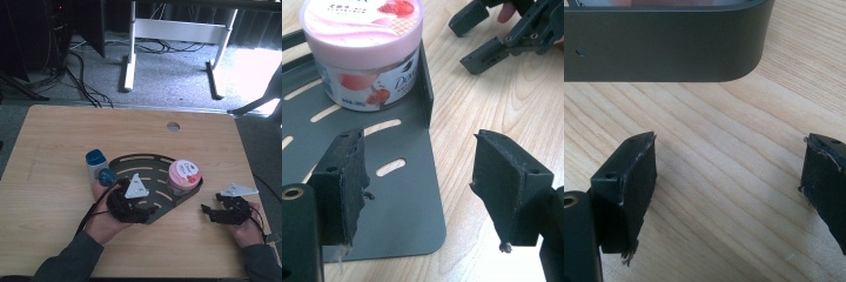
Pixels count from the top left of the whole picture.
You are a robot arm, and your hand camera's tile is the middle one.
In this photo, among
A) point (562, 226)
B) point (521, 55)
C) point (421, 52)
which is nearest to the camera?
point (562, 226)

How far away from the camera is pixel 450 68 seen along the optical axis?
27.2 centimetres

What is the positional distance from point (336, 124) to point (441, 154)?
0.309 ft

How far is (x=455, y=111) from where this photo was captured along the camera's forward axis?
241 mm

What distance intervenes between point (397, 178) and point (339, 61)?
0.097 metres

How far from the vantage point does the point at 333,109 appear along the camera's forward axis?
0.747 ft

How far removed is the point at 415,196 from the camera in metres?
0.190

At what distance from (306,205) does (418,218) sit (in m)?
0.128

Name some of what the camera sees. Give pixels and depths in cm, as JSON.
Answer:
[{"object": "pink tub", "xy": [362, 49], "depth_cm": 17.4}]

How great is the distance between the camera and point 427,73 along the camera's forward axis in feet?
0.678

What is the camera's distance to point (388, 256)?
0.166m

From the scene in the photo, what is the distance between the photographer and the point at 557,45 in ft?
1.009

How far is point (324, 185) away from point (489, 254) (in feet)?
0.462

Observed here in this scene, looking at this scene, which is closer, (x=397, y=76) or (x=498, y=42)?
(x=397, y=76)

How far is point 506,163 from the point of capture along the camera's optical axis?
0.085 meters

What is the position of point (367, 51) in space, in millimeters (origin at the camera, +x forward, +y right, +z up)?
(175, -39, 63)

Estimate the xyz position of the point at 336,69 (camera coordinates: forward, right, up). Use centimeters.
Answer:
(18.9, -6.6, 5.4)

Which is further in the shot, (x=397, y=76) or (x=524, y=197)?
(x=397, y=76)
